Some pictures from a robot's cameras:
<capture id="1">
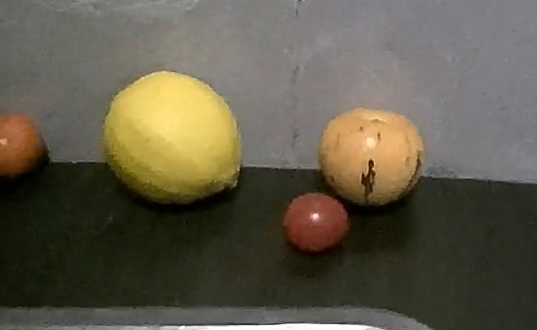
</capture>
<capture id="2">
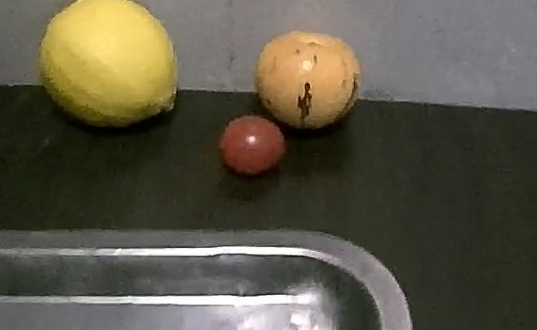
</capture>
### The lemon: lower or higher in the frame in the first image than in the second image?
lower

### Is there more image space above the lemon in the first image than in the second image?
yes

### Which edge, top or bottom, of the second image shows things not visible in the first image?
bottom

